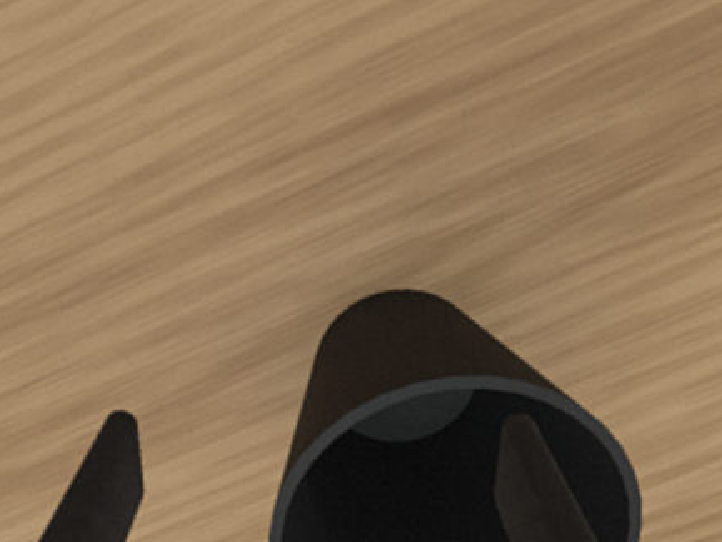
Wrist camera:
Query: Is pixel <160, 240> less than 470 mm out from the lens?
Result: yes
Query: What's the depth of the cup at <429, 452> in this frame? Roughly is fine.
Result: Estimated at 248 mm.
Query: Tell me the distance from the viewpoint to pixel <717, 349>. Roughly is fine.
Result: Pixel <717, 349> sits about 261 mm away.
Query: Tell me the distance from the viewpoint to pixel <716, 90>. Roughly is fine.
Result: I'd say 229 mm.
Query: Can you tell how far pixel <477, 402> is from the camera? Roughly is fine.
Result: The depth is 247 mm.
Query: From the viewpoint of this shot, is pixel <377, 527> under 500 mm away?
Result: yes
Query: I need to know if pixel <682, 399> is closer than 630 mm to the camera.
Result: yes
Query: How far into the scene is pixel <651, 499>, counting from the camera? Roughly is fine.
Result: The depth is 280 mm.
